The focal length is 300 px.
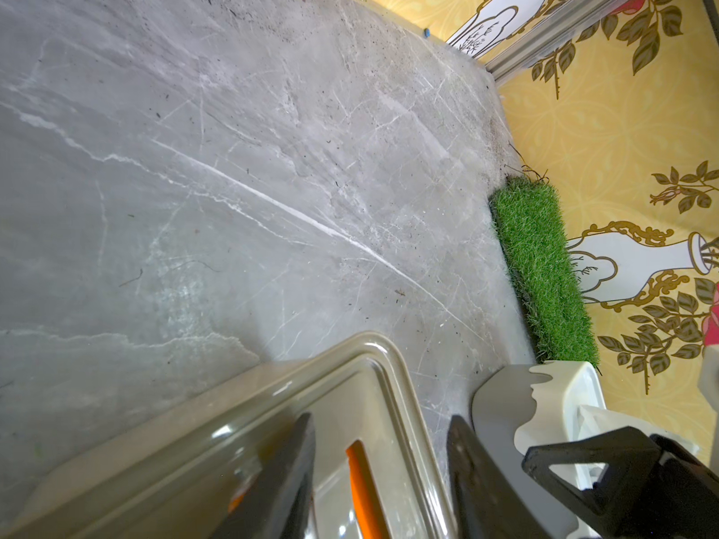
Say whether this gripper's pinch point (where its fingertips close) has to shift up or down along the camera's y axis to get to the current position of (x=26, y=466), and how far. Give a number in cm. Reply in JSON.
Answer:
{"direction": "down", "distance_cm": 2.2}

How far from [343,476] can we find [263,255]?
132 mm

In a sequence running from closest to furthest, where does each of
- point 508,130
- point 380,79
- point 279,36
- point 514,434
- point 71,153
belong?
point 71,153
point 279,36
point 514,434
point 380,79
point 508,130

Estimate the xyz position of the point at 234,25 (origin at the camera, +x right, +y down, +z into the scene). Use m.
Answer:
(-0.090, -0.166, 0.219)

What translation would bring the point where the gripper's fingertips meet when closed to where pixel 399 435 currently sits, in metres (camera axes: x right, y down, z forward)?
(0.012, 0.017, 0.030)

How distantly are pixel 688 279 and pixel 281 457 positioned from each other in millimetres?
698

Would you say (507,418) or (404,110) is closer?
(507,418)

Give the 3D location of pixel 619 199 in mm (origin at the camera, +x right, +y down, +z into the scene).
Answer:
(473, -119, 517)

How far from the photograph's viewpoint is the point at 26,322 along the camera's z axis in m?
0.131

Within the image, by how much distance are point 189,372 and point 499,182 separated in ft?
1.567

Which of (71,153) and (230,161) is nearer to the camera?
(71,153)

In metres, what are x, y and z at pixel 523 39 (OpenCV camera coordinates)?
(0.310, -0.406, 0.539)

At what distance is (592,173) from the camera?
53.8 cm

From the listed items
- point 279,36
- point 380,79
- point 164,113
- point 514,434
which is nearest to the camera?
point 164,113

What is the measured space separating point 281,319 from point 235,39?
190 mm

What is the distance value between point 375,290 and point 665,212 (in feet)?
1.844

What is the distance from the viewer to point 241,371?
0.177 meters

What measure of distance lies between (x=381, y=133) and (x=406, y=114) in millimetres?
60

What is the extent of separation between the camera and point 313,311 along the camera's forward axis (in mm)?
214

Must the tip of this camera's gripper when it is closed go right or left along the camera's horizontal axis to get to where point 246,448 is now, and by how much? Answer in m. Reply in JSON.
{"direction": "left", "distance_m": 0.039}

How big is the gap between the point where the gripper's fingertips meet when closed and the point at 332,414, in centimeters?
2.1

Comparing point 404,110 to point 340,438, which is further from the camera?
point 404,110

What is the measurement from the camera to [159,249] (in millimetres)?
164

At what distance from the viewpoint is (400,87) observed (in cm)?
34.2

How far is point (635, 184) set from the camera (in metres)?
0.499

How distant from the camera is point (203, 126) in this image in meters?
0.191

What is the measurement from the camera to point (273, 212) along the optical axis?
0.687 feet
